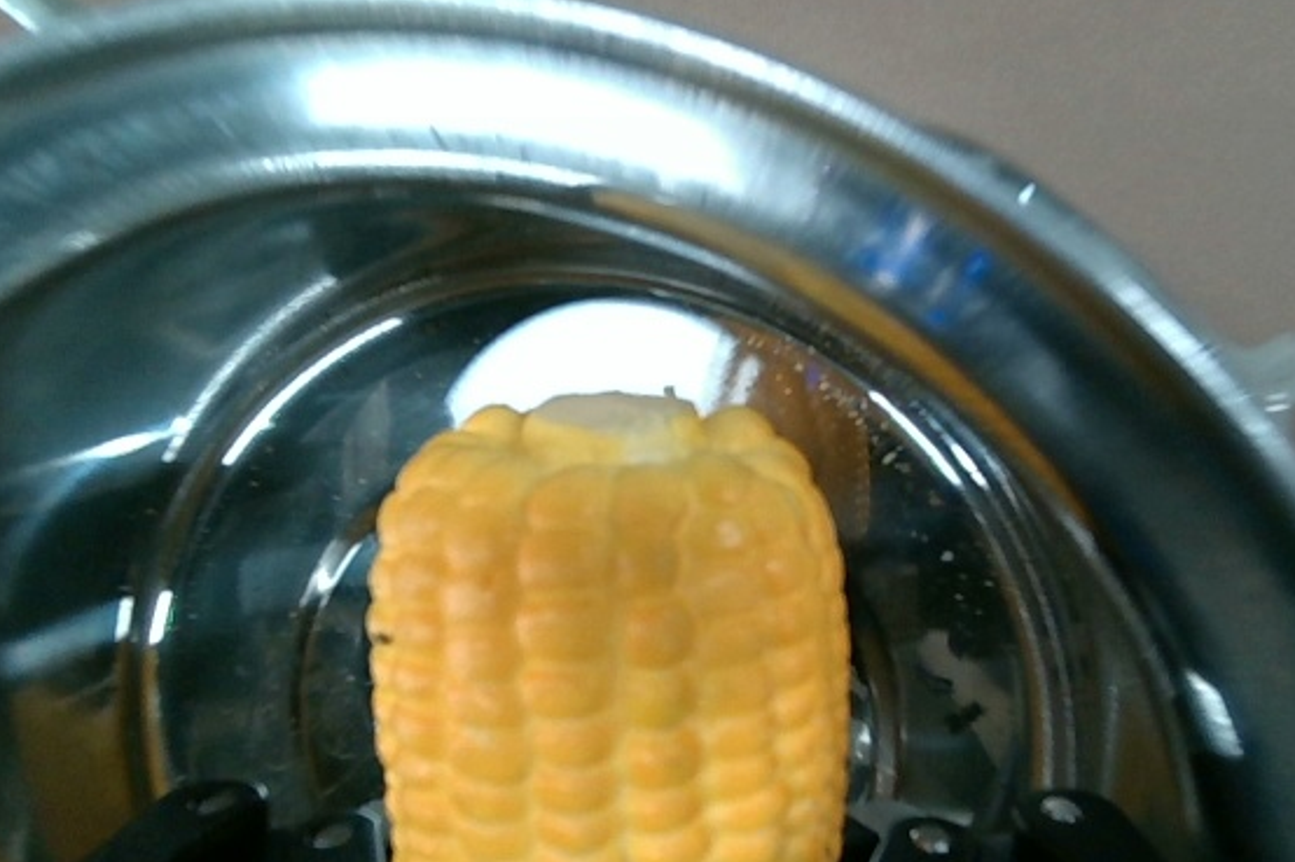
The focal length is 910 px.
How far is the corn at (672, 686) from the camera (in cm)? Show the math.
Physical size ≈ 5.0 cm
Opposite edges: (375, 686), (847, 686)
Apparent size = 847 − 375 = 472 px
Distance = focal length × physical size / apparent size = 910 × 5.0 / 472 = 9.6 cm
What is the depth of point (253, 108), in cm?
10.7
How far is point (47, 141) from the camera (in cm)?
11.2
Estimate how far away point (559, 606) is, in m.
0.087
